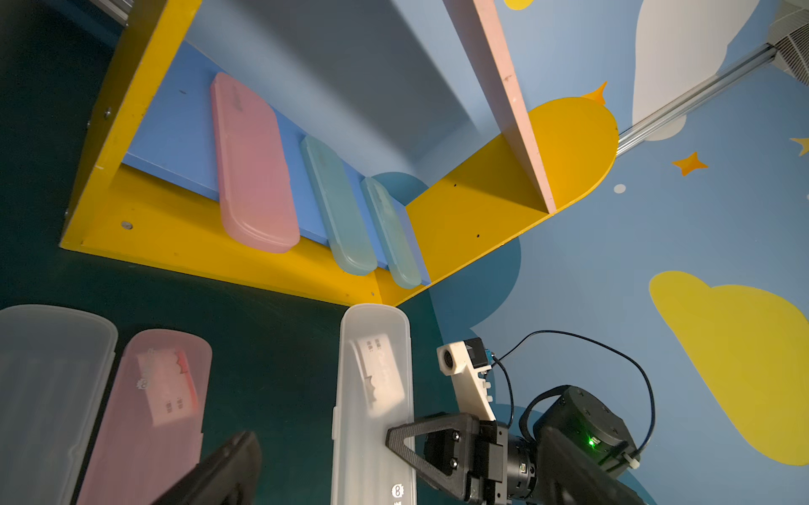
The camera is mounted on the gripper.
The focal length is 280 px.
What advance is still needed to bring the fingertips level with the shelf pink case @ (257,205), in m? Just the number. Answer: 0.208
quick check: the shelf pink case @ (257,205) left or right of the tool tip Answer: left
